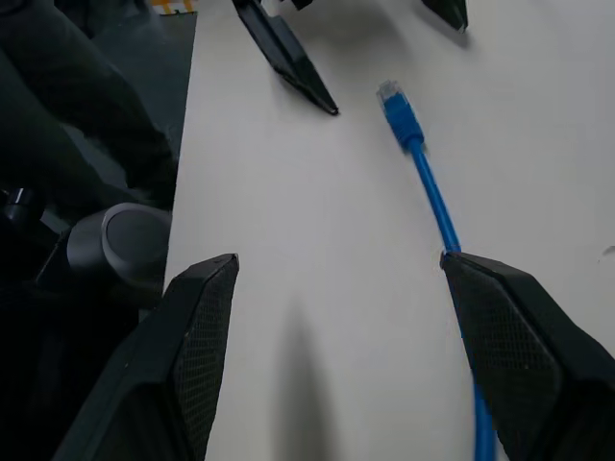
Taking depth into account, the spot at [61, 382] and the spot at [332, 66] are 26.2 centimeters apart.
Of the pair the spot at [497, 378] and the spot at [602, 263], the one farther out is the spot at [602, 263].
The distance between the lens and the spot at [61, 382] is 24.7 centimeters.
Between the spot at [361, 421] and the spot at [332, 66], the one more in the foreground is the spot at [361, 421].
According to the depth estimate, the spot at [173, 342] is 6.2 centimeters from the camera.
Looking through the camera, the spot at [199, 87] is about 22.7 centimeters away.
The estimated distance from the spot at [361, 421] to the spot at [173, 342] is 8.5 centimeters.
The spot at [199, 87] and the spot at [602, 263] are 21.6 centimeters apart.
